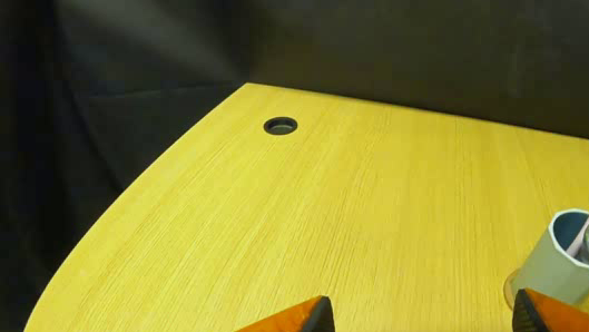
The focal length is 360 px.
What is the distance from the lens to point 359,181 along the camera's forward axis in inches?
18.00

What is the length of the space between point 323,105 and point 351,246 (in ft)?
1.130

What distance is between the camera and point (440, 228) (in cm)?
37.5

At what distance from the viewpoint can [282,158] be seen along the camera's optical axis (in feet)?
1.662

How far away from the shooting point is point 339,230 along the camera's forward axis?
0.390 m

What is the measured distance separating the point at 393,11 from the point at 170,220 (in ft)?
1.504

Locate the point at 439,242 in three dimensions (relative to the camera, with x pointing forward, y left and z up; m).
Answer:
(0.359, -0.154, -0.098)

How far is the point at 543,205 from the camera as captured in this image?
383mm

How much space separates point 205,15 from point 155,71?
0.537 ft

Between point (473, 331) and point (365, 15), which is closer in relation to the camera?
point (473, 331)

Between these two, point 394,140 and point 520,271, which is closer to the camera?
point 520,271

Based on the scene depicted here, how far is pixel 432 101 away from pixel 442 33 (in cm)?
14.3

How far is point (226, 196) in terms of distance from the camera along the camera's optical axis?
1.466 feet

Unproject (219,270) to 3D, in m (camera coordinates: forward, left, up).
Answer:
(0.355, 0.085, -0.119)

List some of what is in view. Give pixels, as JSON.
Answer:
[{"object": "coaster", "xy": [510, 293]}]

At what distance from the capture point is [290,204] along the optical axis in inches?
16.90

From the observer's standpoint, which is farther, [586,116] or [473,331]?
[586,116]

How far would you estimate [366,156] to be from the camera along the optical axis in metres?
0.501
